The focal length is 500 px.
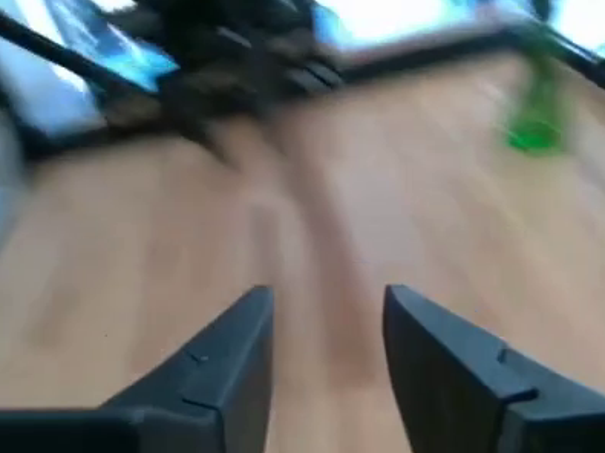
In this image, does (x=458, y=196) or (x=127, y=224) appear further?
(x=127, y=224)

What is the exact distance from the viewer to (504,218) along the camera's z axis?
0.427m

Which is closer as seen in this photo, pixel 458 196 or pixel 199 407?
pixel 199 407

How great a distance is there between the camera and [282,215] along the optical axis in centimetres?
48.4

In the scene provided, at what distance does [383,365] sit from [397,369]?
262mm

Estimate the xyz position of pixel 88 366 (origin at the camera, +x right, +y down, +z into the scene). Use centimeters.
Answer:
(-17.0, 11.1, 38.9)

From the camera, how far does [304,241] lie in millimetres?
451

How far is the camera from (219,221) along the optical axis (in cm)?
49.6

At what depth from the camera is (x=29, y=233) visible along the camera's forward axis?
541 millimetres

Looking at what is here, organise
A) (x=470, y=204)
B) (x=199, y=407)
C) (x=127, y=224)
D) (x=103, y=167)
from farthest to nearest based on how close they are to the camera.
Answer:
1. (x=103, y=167)
2. (x=127, y=224)
3. (x=470, y=204)
4. (x=199, y=407)

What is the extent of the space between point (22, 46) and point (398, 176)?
0.486 m

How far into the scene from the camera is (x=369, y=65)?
66.6cm

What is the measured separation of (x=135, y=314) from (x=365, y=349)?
199 mm

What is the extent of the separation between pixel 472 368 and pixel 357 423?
0.271 m

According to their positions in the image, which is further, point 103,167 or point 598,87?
point 103,167

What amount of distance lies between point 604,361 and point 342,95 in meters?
0.432

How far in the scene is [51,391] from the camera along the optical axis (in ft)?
1.238

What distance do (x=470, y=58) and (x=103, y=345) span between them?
0.555 m

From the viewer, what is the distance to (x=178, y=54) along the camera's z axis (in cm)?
34.8

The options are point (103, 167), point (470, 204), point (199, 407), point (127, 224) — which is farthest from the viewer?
point (103, 167)

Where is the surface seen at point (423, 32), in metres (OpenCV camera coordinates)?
(0.166, -0.266, 0.683)

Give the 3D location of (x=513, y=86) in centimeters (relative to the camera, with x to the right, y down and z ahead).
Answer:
(24.5, -16.3, 58.0)

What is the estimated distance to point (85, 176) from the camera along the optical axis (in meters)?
0.611
